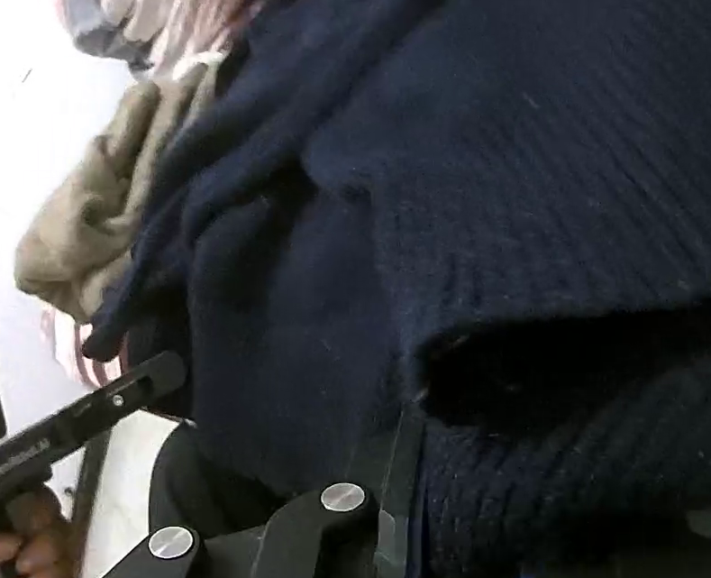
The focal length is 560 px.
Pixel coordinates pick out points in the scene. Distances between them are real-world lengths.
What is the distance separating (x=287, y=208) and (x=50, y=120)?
2.252 m

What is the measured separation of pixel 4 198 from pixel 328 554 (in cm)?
226.9

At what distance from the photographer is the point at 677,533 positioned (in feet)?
0.209

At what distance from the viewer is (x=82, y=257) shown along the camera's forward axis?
40.6 cm

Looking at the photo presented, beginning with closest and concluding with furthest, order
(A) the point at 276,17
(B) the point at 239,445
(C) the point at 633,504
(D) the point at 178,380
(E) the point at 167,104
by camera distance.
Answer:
(C) the point at 633,504 → (B) the point at 239,445 → (D) the point at 178,380 → (A) the point at 276,17 → (E) the point at 167,104

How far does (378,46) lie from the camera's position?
0.179 m

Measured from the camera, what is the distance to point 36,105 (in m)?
1.935

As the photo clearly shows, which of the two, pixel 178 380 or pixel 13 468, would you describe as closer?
pixel 13 468

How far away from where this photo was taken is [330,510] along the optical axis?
3.13 inches

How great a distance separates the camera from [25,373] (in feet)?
6.055

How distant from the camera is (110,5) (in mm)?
756

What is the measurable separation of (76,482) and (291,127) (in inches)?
86.43

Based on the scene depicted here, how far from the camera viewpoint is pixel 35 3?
2010mm

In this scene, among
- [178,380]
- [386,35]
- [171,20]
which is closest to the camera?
[386,35]

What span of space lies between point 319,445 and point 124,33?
0.876 metres

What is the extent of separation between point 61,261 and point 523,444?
0.446m

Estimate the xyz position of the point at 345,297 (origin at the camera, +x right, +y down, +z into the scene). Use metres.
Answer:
(-0.003, 0.002, 0.169)

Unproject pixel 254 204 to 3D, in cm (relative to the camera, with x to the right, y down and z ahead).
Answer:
(-4.1, -3.3, 21.8)

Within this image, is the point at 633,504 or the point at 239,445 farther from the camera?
the point at 239,445

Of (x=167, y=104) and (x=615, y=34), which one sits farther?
(x=167, y=104)

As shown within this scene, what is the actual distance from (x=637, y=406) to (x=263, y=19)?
35.4cm

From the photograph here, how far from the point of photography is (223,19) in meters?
0.693

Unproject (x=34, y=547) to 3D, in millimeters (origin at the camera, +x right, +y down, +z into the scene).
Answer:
(-175, 136, 235)
